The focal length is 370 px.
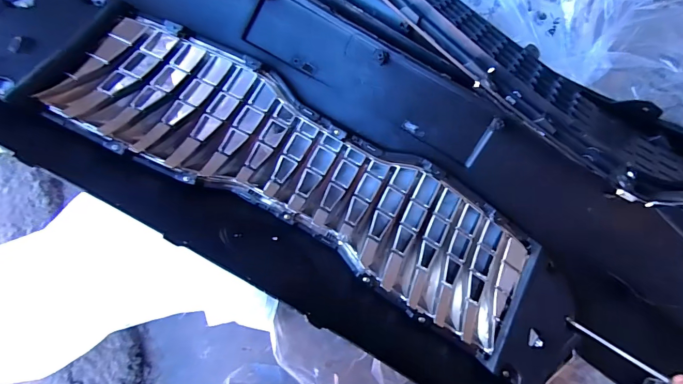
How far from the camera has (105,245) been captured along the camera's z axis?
675 mm

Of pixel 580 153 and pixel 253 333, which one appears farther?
pixel 253 333

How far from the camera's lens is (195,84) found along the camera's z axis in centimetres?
54.7

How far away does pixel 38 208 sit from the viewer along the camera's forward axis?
58.6cm

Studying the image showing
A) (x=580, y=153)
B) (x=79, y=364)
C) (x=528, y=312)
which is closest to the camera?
(x=580, y=153)

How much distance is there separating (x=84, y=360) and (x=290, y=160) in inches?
15.45

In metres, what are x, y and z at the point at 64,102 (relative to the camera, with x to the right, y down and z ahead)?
(-0.347, -0.115, 0.503)

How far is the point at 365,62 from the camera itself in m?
0.561

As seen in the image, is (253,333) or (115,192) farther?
(253,333)

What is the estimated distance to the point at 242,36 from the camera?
22.12 inches

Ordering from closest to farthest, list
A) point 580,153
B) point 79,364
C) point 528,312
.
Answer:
point 580,153
point 528,312
point 79,364

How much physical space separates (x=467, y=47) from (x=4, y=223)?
0.690 m

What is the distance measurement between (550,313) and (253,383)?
440 mm

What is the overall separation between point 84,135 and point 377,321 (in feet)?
1.461

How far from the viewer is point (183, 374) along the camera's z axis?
593mm

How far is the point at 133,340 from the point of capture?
0.576 meters

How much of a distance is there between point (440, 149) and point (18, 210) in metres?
0.620

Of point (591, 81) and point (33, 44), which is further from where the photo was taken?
point (591, 81)

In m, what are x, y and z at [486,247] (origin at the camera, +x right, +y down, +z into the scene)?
(0.220, 0.083, 0.550)

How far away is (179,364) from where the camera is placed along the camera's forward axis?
59.4 centimetres

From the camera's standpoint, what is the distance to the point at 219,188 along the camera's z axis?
1.793 ft

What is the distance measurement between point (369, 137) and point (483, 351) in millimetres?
349

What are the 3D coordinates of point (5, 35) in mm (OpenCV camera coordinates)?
(-397, -188, 477)
